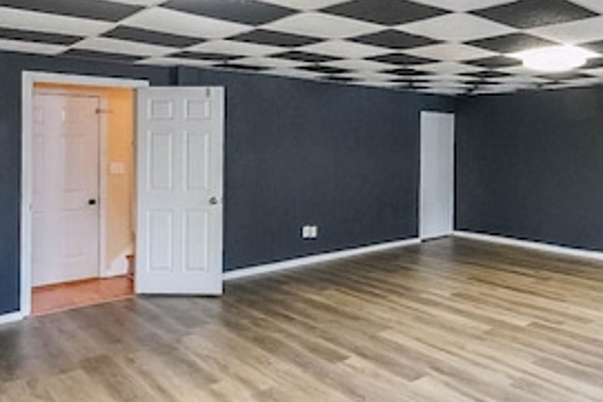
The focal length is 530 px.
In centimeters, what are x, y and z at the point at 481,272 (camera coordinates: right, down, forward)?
(208, 82, 587)

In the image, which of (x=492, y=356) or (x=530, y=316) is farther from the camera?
(x=530, y=316)

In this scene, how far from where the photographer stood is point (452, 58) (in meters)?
4.36

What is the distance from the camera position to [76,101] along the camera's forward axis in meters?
6.56

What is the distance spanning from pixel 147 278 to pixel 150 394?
7.50 feet

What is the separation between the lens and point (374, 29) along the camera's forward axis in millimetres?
3435

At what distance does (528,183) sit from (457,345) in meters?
3.86

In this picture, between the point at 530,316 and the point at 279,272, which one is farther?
the point at 279,272

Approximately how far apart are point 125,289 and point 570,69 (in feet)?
16.3

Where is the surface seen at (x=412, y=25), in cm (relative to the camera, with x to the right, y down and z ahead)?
(71, -111, 322)

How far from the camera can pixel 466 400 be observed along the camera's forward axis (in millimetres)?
3091

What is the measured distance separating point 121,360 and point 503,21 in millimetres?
3389

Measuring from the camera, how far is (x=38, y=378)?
13.3 feet

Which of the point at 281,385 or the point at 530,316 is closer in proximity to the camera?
the point at 281,385

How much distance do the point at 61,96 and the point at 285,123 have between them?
226 centimetres

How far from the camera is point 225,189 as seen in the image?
6.14 metres

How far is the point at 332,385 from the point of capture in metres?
3.49

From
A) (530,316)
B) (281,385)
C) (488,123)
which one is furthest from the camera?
(488,123)

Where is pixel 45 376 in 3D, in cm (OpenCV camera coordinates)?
(-147, 106, 408)

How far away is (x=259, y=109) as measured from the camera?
20.6ft

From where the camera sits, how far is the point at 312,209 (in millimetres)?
6744

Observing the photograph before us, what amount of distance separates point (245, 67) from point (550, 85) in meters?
3.70

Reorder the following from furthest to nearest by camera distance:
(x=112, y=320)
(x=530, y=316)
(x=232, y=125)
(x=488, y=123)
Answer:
(x=488, y=123), (x=232, y=125), (x=112, y=320), (x=530, y=316)
